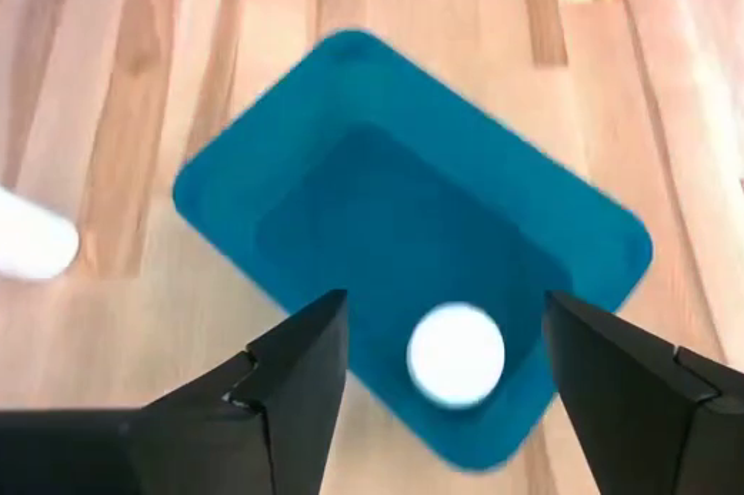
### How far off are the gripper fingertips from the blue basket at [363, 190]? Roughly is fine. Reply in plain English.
It measures 18 centimeters.

